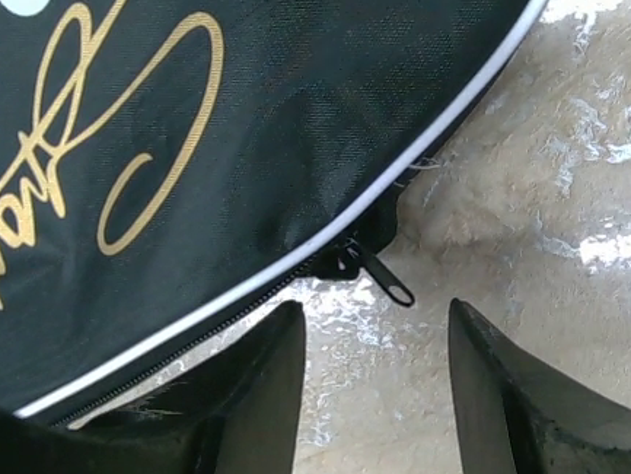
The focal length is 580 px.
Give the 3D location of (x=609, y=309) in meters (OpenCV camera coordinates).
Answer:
(0.082, 0.020, 0.151)

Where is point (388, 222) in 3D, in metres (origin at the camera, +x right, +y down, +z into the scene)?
(0.020, -0.004, 0.154)

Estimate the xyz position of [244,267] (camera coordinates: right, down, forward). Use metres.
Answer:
(-0.018, 0.008, 0.148)

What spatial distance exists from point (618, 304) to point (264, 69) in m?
0.112

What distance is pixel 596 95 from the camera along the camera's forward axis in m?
0.138

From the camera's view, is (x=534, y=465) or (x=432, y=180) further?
(x=432, y=180)

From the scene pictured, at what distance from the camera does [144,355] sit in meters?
0.166

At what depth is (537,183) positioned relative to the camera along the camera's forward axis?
14.8 cm

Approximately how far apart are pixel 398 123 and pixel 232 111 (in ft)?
0.131

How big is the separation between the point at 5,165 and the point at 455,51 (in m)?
0.128

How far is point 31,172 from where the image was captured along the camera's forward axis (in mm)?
168

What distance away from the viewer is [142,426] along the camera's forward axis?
7.0 centimetres

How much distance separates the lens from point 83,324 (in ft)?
0.565

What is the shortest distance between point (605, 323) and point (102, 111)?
0.482 feet

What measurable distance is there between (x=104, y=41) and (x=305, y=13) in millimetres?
55

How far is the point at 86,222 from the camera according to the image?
164 mm

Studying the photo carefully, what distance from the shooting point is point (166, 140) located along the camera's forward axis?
0.148 meters

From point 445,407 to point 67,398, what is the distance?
0.114 m

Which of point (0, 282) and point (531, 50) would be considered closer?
point (531, 50)

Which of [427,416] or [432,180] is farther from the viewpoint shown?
[427,416]

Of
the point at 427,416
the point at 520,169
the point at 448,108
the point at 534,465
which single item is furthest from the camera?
the point at 427,416

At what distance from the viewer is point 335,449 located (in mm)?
194

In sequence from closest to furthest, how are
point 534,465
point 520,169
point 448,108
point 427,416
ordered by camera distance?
point 534,465 < point 448,108 < point 520,169 < point 427,416
